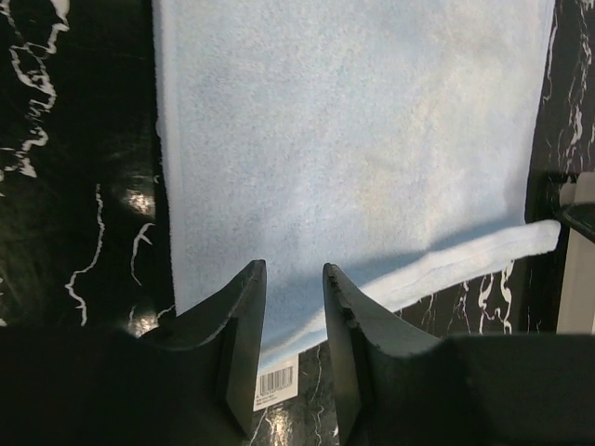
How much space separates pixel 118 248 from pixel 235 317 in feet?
0.293

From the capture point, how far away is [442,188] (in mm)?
267

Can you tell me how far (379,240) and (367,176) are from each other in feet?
0.141

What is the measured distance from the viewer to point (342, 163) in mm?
209

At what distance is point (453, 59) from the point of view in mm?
256

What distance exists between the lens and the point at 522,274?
0.376m

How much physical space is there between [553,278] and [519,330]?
0.290 ft

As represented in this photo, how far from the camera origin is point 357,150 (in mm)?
215

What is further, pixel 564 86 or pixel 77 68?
pixel 564 86

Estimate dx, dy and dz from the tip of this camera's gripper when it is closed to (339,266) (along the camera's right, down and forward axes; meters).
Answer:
(0.026, 0.004, 0.067)

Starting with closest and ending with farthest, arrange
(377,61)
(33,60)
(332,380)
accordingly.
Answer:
1. (332,380)
2. (33,60)
3. (377,61)

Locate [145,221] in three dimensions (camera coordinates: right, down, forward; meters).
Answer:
(-0.066, -0.002, 0.156)

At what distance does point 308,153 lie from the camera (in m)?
0.194

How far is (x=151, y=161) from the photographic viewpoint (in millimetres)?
154

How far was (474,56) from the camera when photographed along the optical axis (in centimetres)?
27.0

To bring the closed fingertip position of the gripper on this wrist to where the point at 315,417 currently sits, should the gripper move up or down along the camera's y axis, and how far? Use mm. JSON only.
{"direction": "down", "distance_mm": 103}

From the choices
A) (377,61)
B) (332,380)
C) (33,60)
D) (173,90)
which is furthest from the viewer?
(377,61)

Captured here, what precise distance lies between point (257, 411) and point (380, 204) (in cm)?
14.3

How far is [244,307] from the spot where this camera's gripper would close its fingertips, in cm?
5.6

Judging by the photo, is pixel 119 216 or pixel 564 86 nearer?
pixel 119 216

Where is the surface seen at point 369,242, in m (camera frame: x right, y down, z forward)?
(0.045, 0.010, 0.230)

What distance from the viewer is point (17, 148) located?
128 millimetres

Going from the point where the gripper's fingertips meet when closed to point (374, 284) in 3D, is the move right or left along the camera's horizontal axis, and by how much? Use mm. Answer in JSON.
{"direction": "right", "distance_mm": 48}

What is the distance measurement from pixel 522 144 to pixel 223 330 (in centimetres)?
34.4

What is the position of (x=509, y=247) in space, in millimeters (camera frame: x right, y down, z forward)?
(174, 18, 297)

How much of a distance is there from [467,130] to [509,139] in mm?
66
